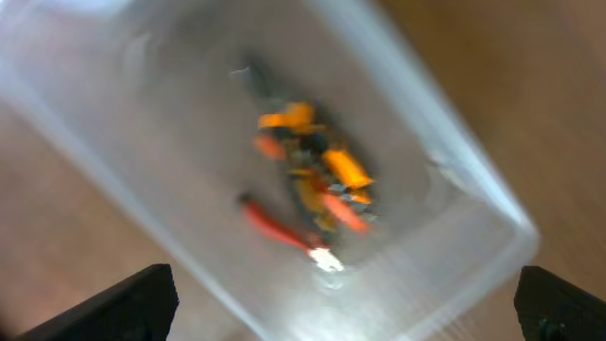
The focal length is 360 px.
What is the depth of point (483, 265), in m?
0.342
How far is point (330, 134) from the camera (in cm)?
30.7
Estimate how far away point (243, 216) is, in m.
0.324
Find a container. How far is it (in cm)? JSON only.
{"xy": [127, 33], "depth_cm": 29.0}
